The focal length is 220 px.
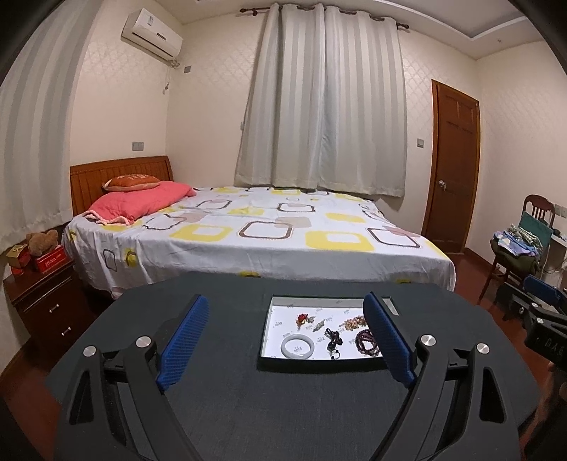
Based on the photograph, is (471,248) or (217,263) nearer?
(217,263)

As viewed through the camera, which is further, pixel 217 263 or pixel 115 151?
pixel 115 151

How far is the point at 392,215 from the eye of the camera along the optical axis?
208.8 centimetres

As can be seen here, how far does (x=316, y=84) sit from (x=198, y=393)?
2.206 m

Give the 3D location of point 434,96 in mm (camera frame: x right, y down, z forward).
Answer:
(1618, -1539, 1584)

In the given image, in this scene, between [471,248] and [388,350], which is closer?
[388,350]

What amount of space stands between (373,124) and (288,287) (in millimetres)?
1821

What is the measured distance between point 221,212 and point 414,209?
6.441 ft

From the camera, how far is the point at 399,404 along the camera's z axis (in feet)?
0.857

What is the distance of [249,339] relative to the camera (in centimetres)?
44.0

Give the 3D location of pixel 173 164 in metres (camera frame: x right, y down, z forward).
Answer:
(-1.247, -0.805, 2.062)

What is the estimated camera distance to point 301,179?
1973mm

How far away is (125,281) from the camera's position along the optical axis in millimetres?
797

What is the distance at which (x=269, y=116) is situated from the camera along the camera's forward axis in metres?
1.815

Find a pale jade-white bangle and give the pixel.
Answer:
[298,346]

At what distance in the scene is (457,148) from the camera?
5.704 ft

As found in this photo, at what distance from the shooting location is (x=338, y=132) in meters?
1.797

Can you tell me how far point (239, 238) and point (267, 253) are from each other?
16.2 centimetres
